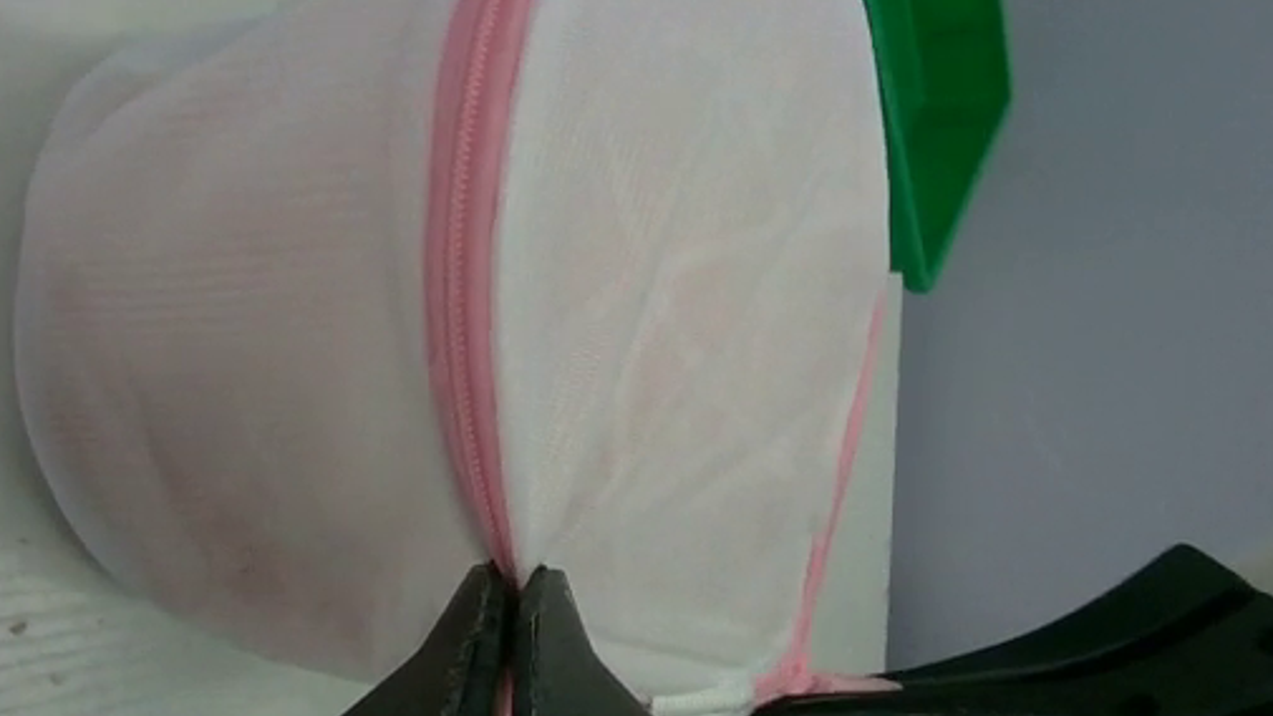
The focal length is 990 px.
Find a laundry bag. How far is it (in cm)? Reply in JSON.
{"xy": [455, 260], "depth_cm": 12.4}
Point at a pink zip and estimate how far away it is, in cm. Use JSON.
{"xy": [487, 26], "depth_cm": 12.6}
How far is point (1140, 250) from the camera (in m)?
0.673
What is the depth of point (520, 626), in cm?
12.2
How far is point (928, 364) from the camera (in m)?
0.755
